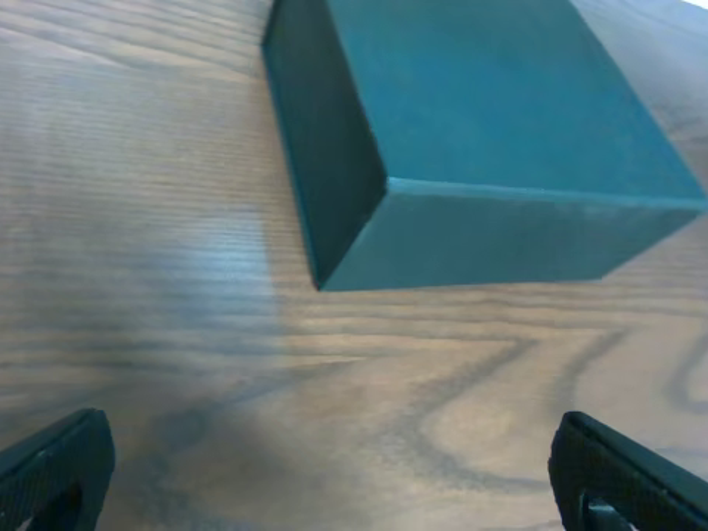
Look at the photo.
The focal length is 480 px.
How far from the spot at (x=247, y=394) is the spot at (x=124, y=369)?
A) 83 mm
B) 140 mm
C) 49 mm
C) 49 mm
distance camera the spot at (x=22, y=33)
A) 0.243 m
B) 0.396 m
A) 0.243 m
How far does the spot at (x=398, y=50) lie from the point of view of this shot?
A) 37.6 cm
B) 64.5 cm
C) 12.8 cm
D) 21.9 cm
D) 21.9 cm
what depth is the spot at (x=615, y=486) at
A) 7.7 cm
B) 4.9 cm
A) 7.7 cm
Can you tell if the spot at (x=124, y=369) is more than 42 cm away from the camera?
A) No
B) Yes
A) No
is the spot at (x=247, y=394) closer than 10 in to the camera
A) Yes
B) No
A) Yes
